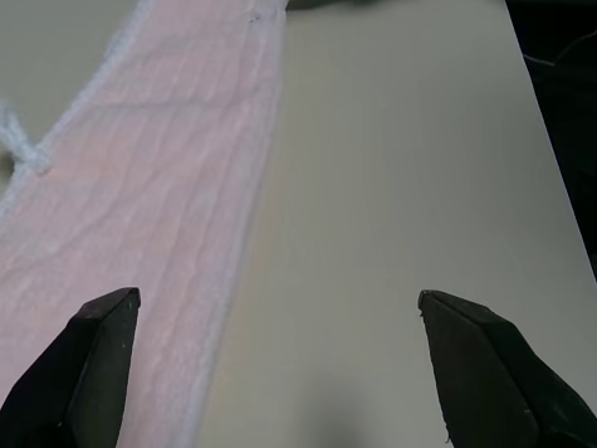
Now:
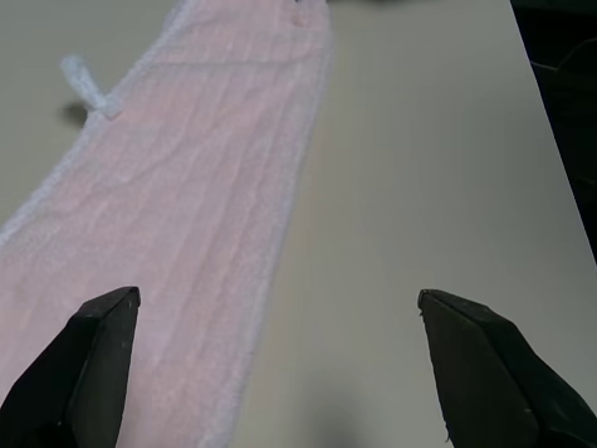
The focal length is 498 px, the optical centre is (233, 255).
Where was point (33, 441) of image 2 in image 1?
on the gripper
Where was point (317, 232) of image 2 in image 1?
[262, 305]
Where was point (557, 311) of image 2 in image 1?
hidden
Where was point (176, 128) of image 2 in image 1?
[111, 183]
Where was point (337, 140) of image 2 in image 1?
[287, 189]
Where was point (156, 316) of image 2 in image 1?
hidden
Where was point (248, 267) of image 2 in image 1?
[184, 355]
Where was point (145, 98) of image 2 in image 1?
[79, 147]
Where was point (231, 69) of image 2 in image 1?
[175, 108]
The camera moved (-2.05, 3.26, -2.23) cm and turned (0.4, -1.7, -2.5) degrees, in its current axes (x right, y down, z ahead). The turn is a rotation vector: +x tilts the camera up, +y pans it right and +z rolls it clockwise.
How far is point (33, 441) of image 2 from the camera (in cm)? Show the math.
Same point in image 1: it moves with the camera, so can't triangulate
Depth ≈ 7.0 cm
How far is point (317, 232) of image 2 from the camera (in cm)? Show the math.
Same point in image 1: (262, 305)
Lens distortion: small
Corrected for the turn = (262, 305) rotated by (-0.4, 1.7, 2.5) degrees = (275, 310)
Shift in y = 310 − 232 = 78 px
Pixels from centre = 310 − 255 = 55 px
Depth = (focal length × move down − pixels from centre × move ahead) ÷ shift = (498 × 3.26 − 55 × (-2.23)) ÷ 78 = (1623.48 − (-122.65)) ÷ 78 = 1746.13 ÷ 78 = 22.4 cm
